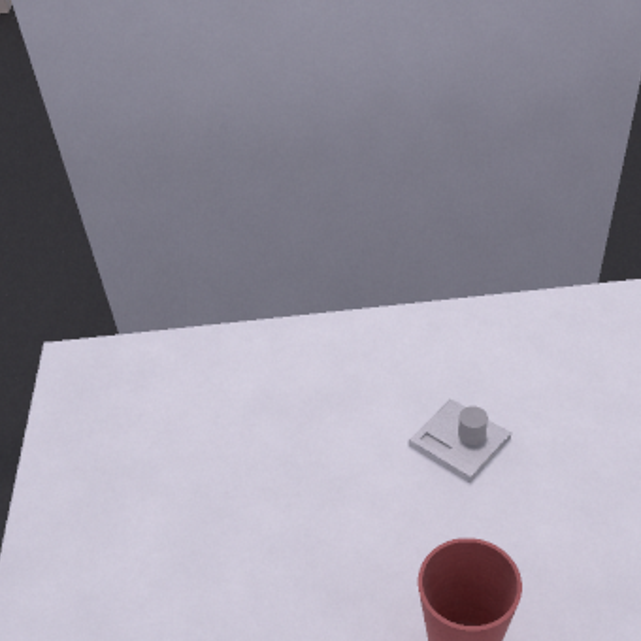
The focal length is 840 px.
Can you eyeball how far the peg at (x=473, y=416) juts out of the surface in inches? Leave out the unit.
1
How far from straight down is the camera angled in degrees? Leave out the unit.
48
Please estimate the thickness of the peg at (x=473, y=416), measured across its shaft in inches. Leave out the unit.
1
